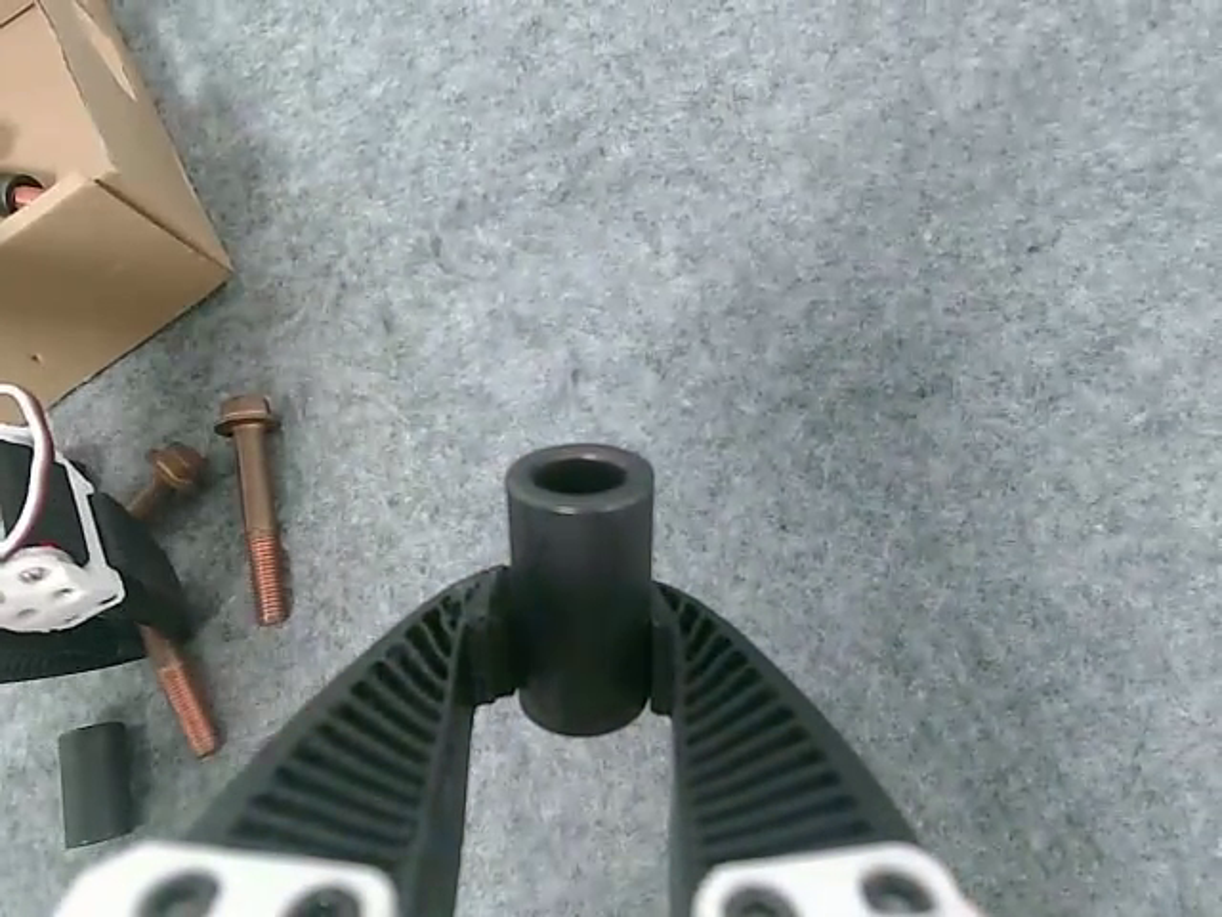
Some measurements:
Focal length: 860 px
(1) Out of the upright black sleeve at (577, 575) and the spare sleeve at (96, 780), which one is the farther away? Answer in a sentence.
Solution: The spare sleeve is the more distant one.
